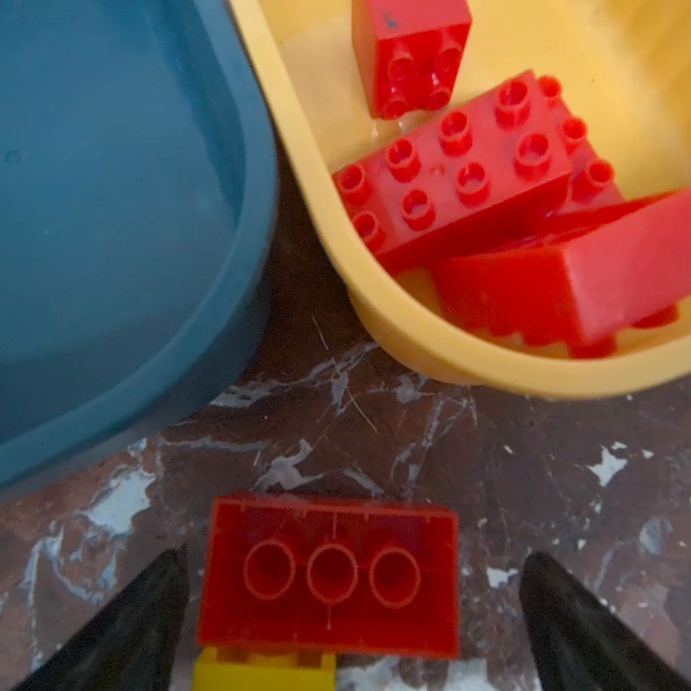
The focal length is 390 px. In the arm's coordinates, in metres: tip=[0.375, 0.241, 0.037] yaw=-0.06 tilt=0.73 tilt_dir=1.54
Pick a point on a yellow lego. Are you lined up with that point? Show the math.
Yellow lego: at (227, 670)
Where the gripper would land if it went straight down: (345, 562)
Error right in the picture ~ -0.026 m
Error up in the picture ~ -0.018 m
Picture right, in the arm's axes = (cos(yaw), sin(yaw)) = (cos(-0.06), sin(-0.06)) = (0.998, -0.060)
Picture up, in the arm's axes = (-sin(yaw), cos(yaw)) = (0.060, 0.998)
Move = error right * picture right + error up * picture up = -0.026 * (0.998, -0.060) + (-0.018) * (0.060, 0.998) = (-0.027, -0.016) m
New position = tip + move = (0.375, 0.241) + (-0.027, -0.016) = (0.348, 0.225) m
Length of the move = sqrt((-0.027)**2 + (-0.016)**2) = 0.031 m
Lined up (within 0.02 m)? 0.031 >= 0.02, so no
